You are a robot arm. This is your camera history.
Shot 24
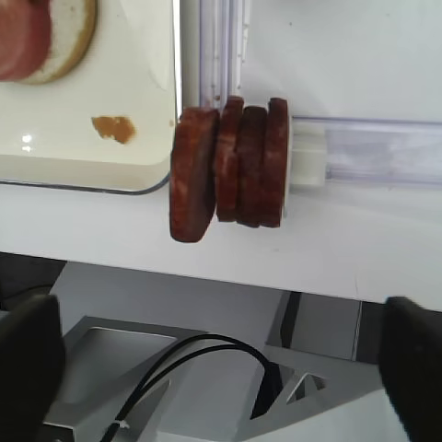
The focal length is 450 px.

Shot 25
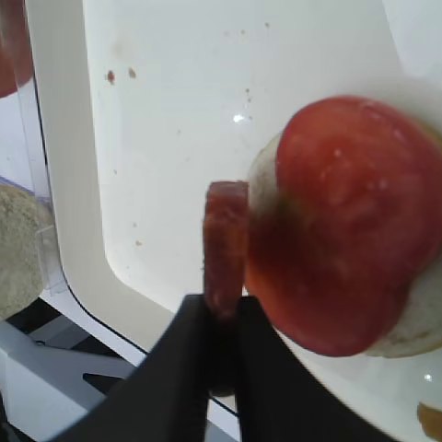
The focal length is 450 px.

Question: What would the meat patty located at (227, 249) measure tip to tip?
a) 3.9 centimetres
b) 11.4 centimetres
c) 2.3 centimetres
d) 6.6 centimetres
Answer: a

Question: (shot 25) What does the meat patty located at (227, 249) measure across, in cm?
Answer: 1.1 centimetres

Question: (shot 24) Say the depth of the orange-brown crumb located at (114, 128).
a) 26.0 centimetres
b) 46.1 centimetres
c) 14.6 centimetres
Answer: a

